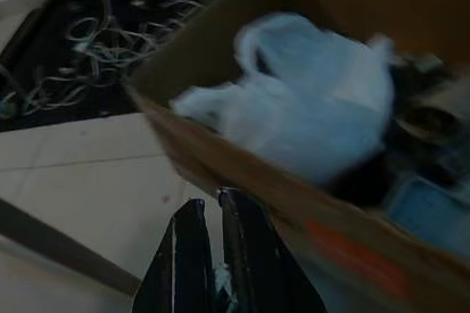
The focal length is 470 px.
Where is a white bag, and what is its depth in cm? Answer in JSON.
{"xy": [312, 114], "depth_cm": 46.3}
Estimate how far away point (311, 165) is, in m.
0.454
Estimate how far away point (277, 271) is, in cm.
7.8
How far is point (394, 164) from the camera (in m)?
0.457
